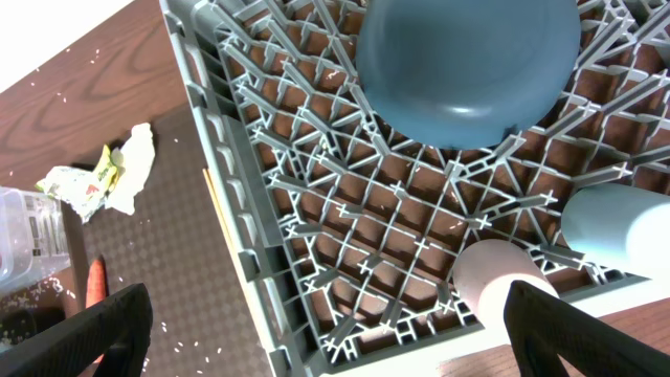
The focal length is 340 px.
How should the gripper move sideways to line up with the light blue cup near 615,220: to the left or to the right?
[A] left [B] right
[B]
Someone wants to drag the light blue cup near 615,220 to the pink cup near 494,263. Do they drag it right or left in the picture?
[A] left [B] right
[A]
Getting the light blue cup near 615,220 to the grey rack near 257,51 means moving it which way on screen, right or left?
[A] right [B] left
[B]
